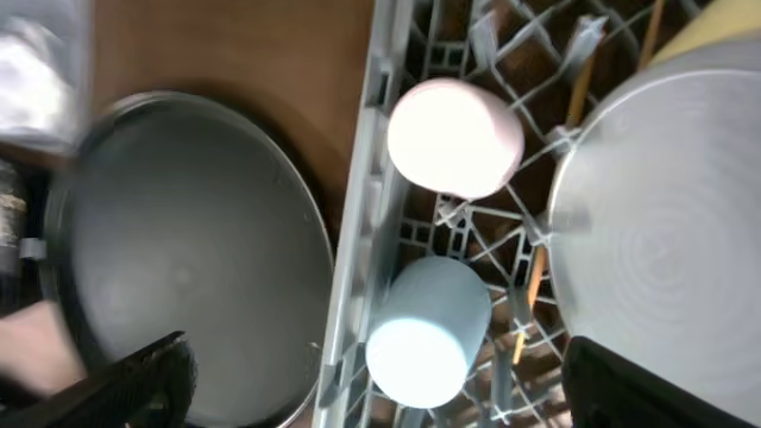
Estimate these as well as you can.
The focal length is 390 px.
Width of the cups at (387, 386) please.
5.9 cm
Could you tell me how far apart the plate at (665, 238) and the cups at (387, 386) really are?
15.7 cm
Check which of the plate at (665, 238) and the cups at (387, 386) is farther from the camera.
The cups
